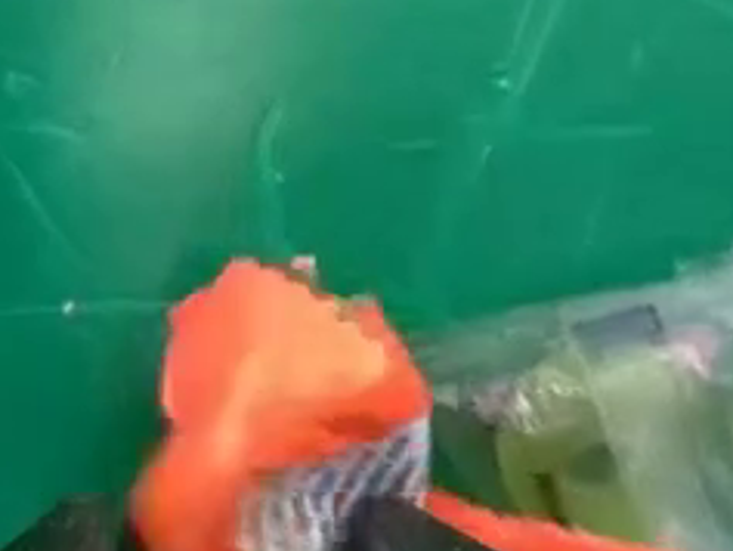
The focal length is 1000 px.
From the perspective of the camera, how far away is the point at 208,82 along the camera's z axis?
4.10 inches

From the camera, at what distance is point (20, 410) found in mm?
103

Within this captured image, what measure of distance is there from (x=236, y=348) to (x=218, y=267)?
13mm

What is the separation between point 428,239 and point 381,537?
3.6 cm

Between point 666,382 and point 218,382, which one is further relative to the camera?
point 666,382

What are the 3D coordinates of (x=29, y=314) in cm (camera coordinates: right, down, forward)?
(-3.5, 0.4, 10.1)

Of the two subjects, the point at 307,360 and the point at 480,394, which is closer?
the point at 307,360

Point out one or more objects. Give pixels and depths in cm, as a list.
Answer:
- orange sweet (267, 543): 9.9 cm

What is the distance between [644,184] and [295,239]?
4.2 centimetres

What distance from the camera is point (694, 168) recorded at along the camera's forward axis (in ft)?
0.42

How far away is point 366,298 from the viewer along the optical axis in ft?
0.38

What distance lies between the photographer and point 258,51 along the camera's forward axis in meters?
0.11

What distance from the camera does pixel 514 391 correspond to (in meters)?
0.12

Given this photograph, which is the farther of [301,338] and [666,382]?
[666,382]

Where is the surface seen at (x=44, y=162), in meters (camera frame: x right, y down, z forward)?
(-0.033, -0.012, 0.099)

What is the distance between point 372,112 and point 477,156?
0.01m

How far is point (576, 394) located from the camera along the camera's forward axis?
0.12m

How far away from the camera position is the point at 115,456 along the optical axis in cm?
10.8
